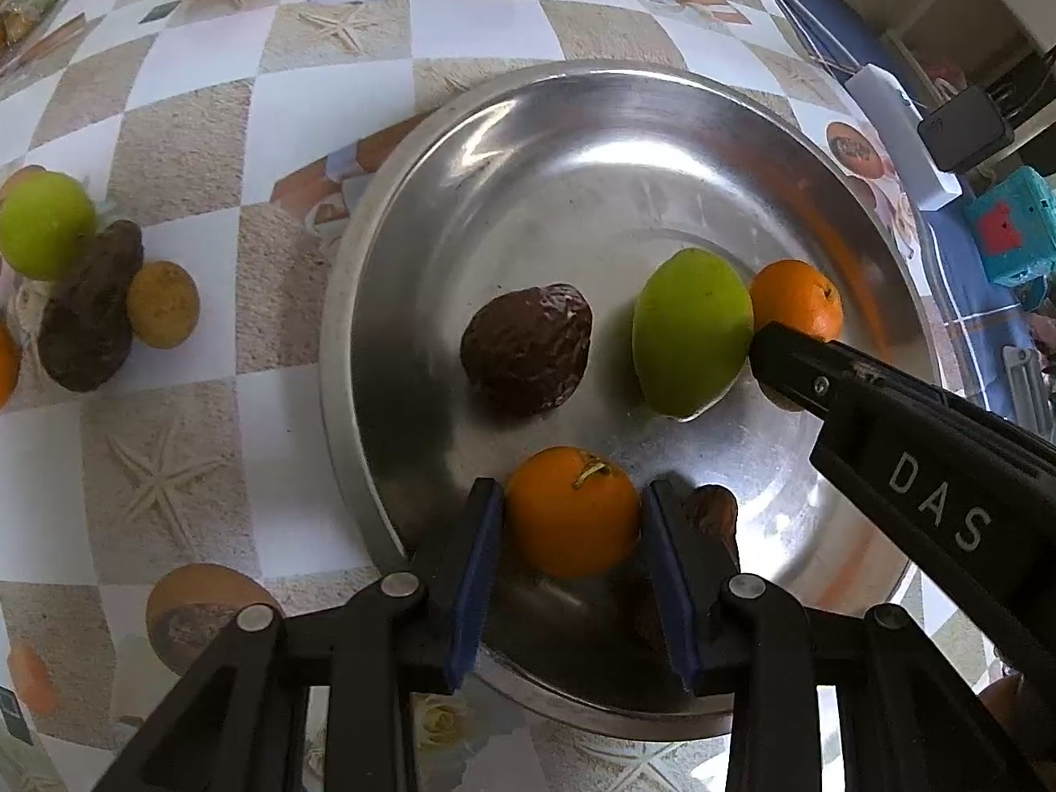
### Moving the green fruit located at 694,317 toward the dark brown fruit located at 525,345: is that a move to the left or to the right in this view?
left

### Given a 3 inches finger opening, is the dark brown fruit located at 525,345 too wide? (yes/no)
no

### Does the green fruit located at 694,317 have a width above 0.6 inches? (yes/no)
yes

### Toward the orange located at 569,501 in the image: is the dark brown fruit located at 525,345 moved up or down?
down

### Considering only the vertical axis of the image, is the green fruit located at 694,317 down or up from the orange located at 569,501?
up

